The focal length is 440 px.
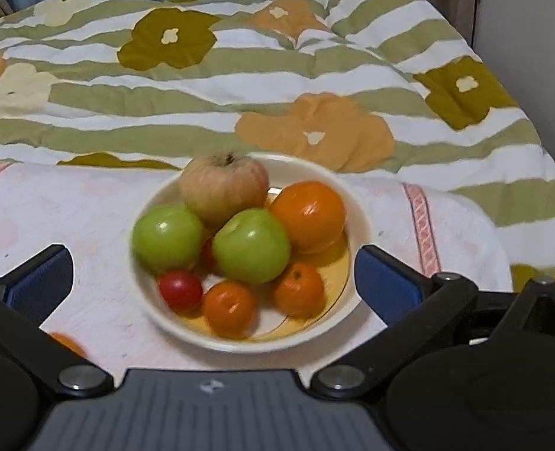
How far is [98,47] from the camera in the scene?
0.977m

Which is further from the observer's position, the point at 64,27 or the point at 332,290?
the point at 64,27

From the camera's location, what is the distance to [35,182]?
1.402ft

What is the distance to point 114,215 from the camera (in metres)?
0.400

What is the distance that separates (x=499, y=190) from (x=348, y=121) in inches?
11.83

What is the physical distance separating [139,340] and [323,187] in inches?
7.28

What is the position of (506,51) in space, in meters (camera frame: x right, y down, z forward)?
(0.711, -0.479, 1.129)

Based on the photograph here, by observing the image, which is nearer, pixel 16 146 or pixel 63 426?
pixel 63 426

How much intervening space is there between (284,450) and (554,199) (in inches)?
27.96

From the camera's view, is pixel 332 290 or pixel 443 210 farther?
pixel 443 210

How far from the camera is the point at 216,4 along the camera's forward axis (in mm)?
1169

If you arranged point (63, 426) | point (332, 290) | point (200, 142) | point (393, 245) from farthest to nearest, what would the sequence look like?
point (200, 142) > point (393, 245) > point (332, 290) > point (63, 426)

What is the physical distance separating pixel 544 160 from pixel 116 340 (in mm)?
701

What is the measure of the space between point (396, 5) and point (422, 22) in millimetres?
86

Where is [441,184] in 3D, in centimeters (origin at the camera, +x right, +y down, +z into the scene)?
(26.2, -5.7, 67.0)

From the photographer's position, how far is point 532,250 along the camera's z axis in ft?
1.884

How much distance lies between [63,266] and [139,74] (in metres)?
0.887

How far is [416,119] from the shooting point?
77.7 centimetres

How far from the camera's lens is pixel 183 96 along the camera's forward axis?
0.843m

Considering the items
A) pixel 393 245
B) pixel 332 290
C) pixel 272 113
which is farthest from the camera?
pixel 272 113

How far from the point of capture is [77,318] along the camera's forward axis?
12.73 inches

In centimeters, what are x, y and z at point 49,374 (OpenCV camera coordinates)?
(-3.3, 2.4, 5.8)

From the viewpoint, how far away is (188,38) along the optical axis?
3.050 feet
